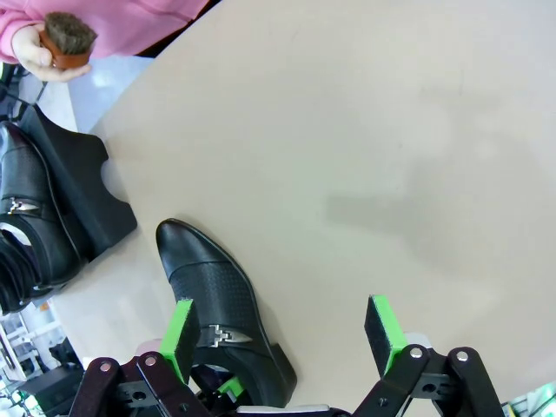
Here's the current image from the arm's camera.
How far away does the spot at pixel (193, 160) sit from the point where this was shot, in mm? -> 373 millimetres
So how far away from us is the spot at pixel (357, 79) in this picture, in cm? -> 28.1 centimetres
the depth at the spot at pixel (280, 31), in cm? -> 30.1 centimetres
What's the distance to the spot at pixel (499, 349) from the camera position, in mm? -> 263 millimetres
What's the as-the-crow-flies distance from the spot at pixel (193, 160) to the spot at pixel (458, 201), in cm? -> 29.9 centimetres
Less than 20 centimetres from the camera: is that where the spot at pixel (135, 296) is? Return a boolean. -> False
